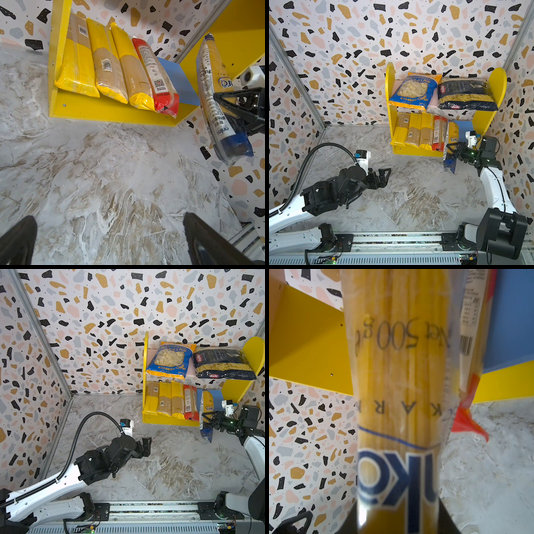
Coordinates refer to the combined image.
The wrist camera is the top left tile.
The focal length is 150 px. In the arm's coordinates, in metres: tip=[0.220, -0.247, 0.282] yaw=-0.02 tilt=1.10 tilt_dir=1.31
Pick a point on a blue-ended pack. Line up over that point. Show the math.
Blue-ended pack: pixel (209, 75)
Spot straight below the gripper: (53, 240)
Offset right in the picture: about 0.236 m
Offset up in the picture: about 0.274 m
Picture right, in the arm's axes = (cos(yaw), sin(yaw)) = (cos(-0.02), sin(-0.02)) = (1.000, -0.020)
Picture up, in the arm's axes = (-sin(yaw), cos(yaw)) = (0.020, 1.000)
Move = offset right * picture right + offset up * picture up = 0.236 * (1.000, -0.020) + 0.274 * (0.020, 1.000) = (0.241, 0.269) m
Target = tip + move = (0.220, -0.247) + (0.241, 0.269) = (0.461, 0.022) m
Length of the move = sqrt(0.241^2 + 0.269^2) = 0.361 m
Lined up already (within 0.02 m)? 0.361 >= 0.02, so no
